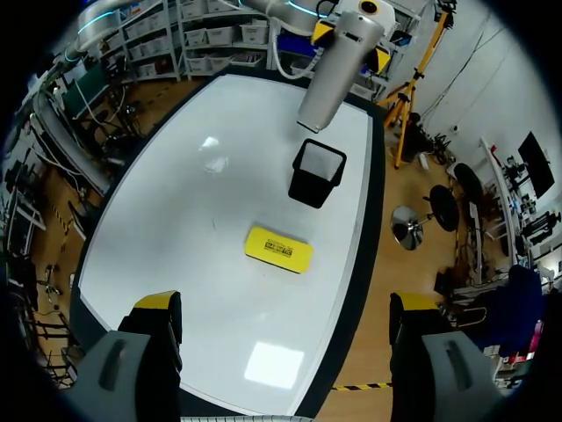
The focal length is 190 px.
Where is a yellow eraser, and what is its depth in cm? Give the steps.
Position in the image: (268, 246)
Edge pixels: (247, 239), (309, 261)
Span in pixels = sqrt((309 - 247)^2 + (261 - 239)^2) = 66 px
Real span: about 10.9 cm
Distance from the camera = focal length * real span / span in pixels = 190 * 10.9 / 66 = 31.4 cm
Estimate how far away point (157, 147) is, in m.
0.387
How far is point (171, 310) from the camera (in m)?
0.076
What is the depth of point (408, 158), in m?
1.485
